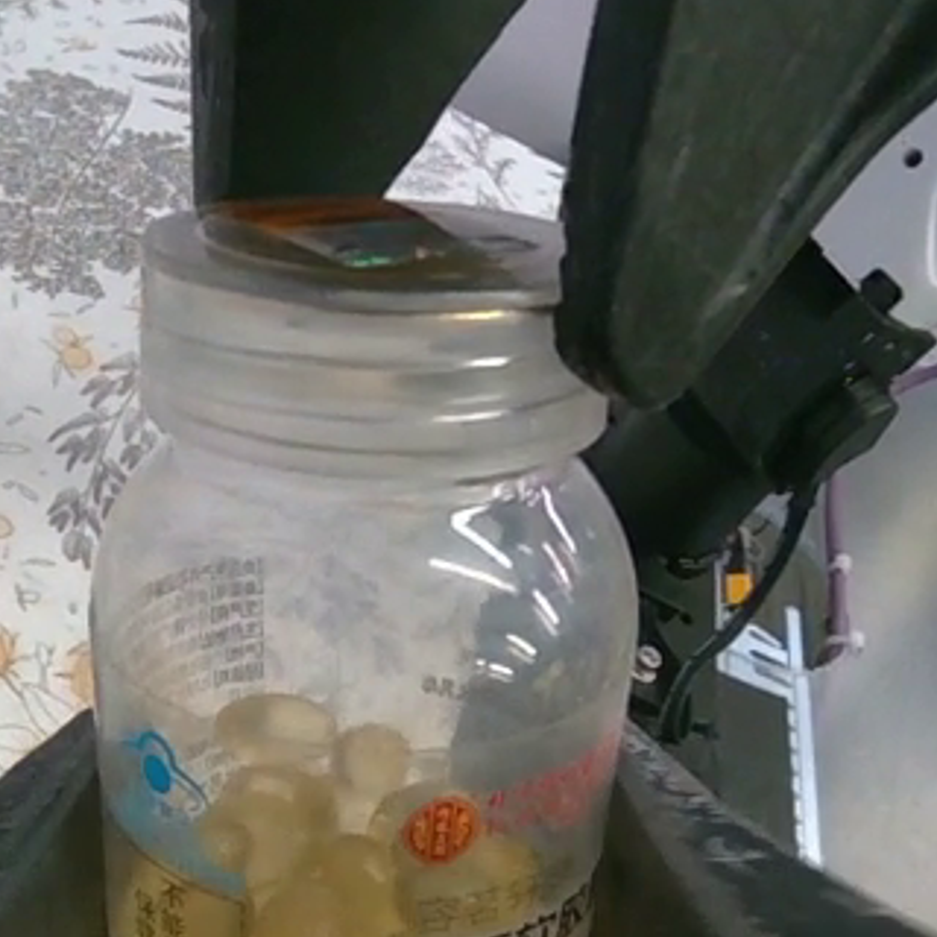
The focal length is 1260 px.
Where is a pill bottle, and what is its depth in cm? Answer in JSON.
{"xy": [367, 590], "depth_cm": 9.8}
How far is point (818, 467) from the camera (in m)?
0.436
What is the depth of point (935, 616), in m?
0.586
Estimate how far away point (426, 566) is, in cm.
9.8
